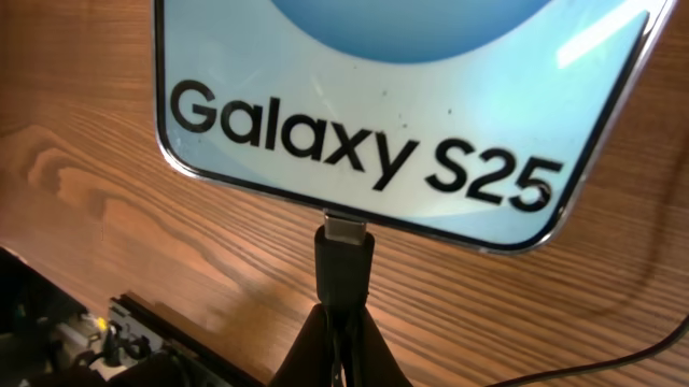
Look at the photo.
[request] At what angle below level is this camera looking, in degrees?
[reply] 63
